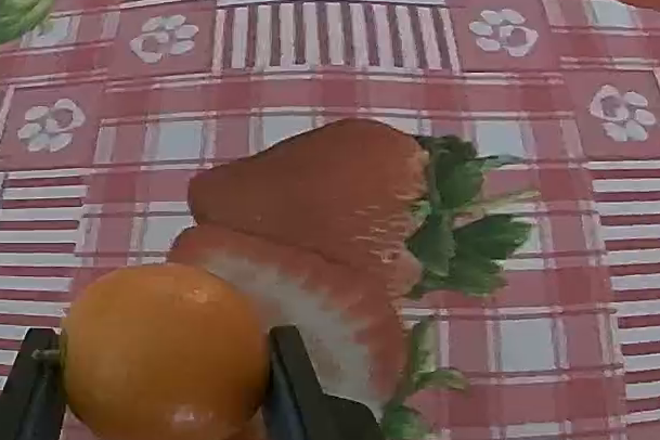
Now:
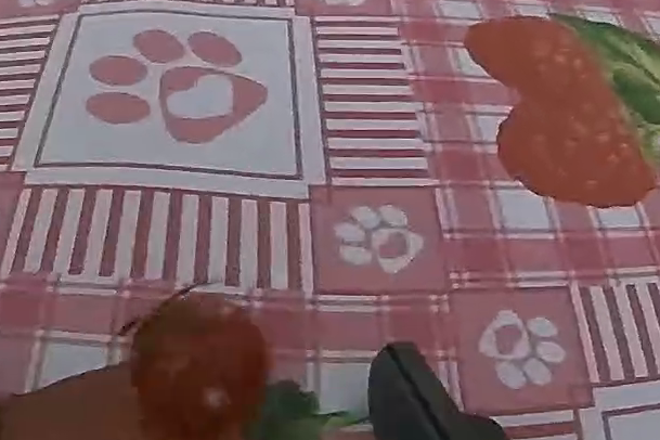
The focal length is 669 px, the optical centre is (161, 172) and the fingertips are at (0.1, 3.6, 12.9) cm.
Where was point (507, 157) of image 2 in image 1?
out of view
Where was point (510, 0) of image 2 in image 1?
out of view
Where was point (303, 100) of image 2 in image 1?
out of view
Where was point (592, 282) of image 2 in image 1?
out of view
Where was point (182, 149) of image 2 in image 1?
out of view
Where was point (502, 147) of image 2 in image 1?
out of view
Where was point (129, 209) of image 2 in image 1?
[309, 16]
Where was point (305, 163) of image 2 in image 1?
out of view
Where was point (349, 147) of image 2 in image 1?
out of view
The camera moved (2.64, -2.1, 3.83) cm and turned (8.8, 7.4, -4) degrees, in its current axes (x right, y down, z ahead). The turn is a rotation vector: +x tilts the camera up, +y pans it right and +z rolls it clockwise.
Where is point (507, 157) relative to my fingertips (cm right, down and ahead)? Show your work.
In image 1: out of view, so can't triangulate
Depth by eye ≈ 15.3 cm
Right of the camera ≈ 8.7 cm
Down from the camera ≈ -0.4 cm
From the fingertips = (right, down, depth) - fingertips = (8.7, -0.4, 15.3) - (0.1, 3.6, 12.9) = (8.6, -4.0, 2.4) cm
Between the fingers? no
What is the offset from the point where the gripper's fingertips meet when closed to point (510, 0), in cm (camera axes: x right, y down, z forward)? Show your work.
In image 1: out of view, so can't triangulate
Depth by eye ≈ 19.4 cm
Right of the camera ≈ 11.5 cm
Down from the camera ≈ -5.7 cm
From the fingertips = (right, down, depth) - fingertips = (11.5, -5.7, 19.4) - (0.1, 3.6, 12.9) = (11.4, -9.3, 6.5) cm
Between the fingers? no
